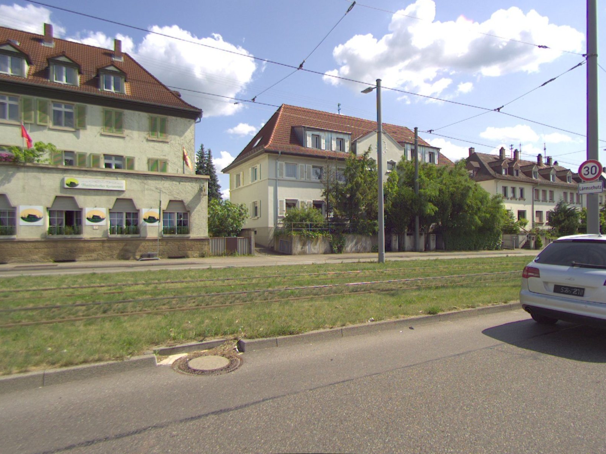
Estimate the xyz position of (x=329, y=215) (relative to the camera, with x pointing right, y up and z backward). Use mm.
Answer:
(2489, 1022, -34502)

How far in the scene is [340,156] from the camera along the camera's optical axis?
34538mm

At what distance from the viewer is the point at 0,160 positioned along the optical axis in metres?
19.6

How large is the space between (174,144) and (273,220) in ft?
30.2

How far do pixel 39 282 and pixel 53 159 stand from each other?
1762 centimetres

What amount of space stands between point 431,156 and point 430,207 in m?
11.7

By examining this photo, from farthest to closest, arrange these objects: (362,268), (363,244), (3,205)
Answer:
(363,244)
(3,205)
(362,268)

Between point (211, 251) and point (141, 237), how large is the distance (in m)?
4.39

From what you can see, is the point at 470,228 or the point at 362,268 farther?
the point at 470,228

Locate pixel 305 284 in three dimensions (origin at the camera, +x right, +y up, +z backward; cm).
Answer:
(6, -144, -972)

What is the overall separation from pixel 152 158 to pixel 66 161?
22.4 feet

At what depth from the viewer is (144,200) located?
22.9 meters

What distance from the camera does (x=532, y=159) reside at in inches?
2337

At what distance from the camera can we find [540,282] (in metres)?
5.02

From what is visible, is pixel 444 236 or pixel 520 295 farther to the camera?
pixel 444 236

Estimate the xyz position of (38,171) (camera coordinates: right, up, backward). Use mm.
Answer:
(-14040, 2817, -20357)

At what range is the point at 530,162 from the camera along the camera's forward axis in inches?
2044

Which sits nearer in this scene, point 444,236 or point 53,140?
point 53,140

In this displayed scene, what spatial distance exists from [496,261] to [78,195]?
879 inches

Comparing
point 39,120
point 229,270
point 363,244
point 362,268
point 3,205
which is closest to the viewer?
point 229,270

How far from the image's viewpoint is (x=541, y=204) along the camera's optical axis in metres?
51.7

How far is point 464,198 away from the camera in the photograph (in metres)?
33.5

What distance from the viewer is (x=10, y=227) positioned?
1971cm
